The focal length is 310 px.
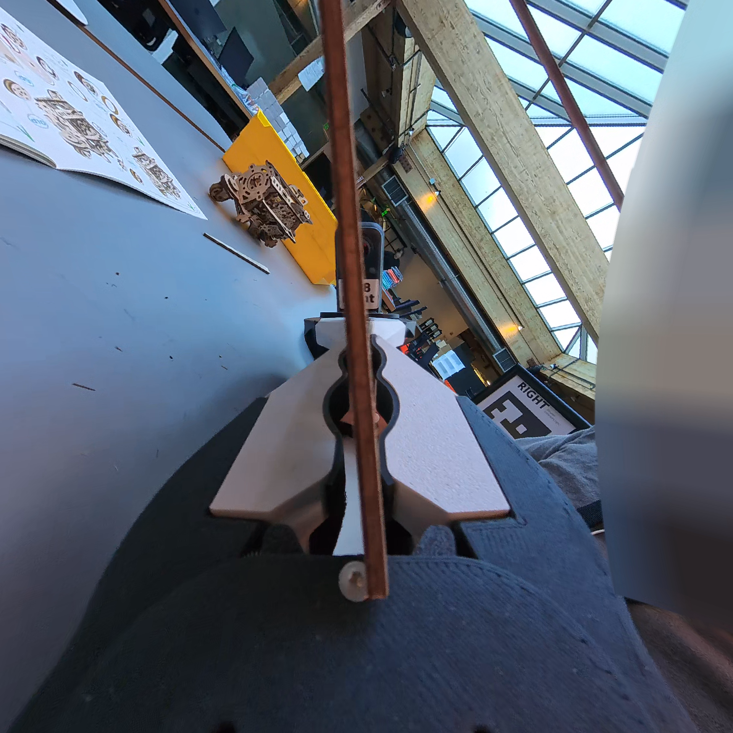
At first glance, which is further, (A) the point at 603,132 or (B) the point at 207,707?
(A) the point at 603,132

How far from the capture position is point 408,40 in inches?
164.91

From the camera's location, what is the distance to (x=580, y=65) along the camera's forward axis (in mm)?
4266

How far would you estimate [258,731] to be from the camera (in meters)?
0.037

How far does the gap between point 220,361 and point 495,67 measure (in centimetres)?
510.1

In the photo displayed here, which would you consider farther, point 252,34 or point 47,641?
point 252,34

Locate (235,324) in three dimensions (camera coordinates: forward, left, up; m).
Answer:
(0.239, 0.102, 0.033)

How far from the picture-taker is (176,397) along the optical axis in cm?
14.7

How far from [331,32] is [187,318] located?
177mm

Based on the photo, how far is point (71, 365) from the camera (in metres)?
0.113

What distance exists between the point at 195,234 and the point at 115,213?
0.084 meters

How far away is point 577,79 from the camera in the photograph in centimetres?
438.0

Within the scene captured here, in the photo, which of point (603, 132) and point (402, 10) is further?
point (603, 132)

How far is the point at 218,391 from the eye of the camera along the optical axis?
17.5 cm

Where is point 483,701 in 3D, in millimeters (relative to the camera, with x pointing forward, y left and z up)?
(39, -15, -42)

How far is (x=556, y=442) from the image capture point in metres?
0.363

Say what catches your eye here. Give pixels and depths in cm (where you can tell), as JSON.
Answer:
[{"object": "thin wooden strip", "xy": [236, 252], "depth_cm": 32.3}, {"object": "part-built wooden model", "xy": [262, 202], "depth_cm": 36.6}, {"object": "thin wooden sheet", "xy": [345, 198], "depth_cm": 5.3}, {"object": "grey table", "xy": [119, 357], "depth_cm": 13.3}, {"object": "yellow bin", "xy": [308, 221]}, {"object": "open instruction booklet", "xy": [79, 119], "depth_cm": 20.3}]

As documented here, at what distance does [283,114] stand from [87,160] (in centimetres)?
342.0
